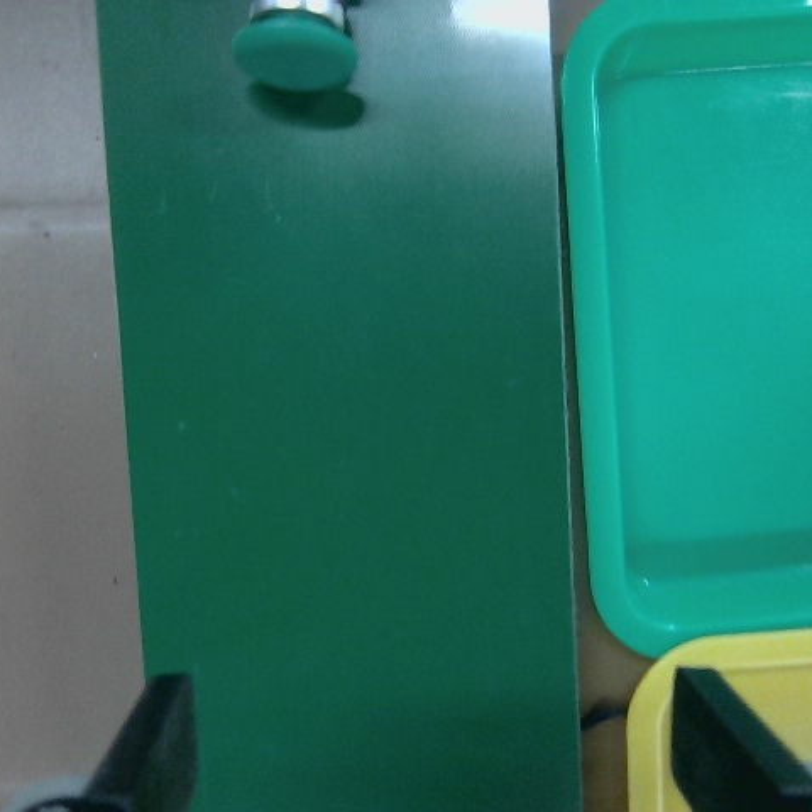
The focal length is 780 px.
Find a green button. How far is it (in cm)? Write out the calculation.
Position in the image: (293, 51)
Endpoints: (234, 51), (356, 51)
Size in pixels = 356 - 234 = 122 px
Physical size ≈ 3.8 cm
Distance from the camera = focal length × physical size / size in pixels = 780 × 3.8 / 122 = 24.3 cm
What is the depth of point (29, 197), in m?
0.321
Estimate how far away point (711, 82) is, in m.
0.327
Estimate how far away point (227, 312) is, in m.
0.257
